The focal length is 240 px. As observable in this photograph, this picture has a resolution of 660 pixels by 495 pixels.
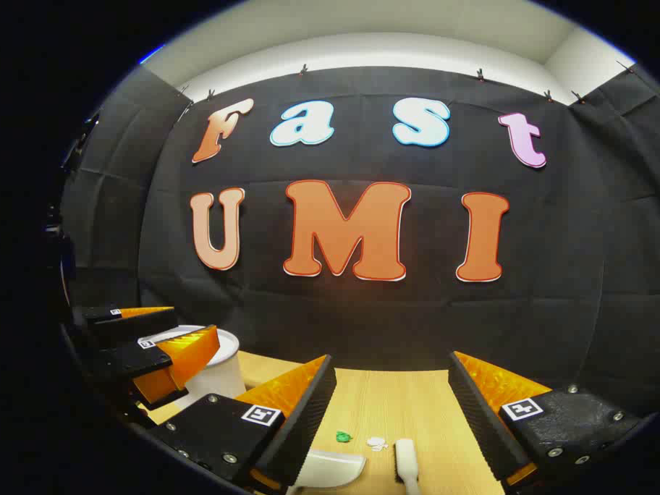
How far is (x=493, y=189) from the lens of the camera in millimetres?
613

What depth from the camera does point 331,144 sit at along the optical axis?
725mm

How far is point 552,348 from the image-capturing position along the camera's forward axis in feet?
1.738

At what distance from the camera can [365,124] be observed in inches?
27.48

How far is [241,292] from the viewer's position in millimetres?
818

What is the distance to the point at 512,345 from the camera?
58.9 centimetres

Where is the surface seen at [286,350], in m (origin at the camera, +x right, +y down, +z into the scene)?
(-0.184, 0.430, 0.789)

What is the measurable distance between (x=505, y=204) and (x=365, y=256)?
0.515m

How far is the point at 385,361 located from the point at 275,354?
1.377 feet

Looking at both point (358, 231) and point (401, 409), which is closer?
point (401, 409)

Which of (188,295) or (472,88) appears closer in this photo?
(472,88)

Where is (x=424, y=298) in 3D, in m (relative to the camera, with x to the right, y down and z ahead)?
(0.292, 0.184, 0.670)

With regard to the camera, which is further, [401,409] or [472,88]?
[472,88]

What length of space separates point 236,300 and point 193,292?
0.811 feet

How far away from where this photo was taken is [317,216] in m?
0.734

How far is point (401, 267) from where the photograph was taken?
68.2 centimetres

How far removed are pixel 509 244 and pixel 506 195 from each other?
19.6cm
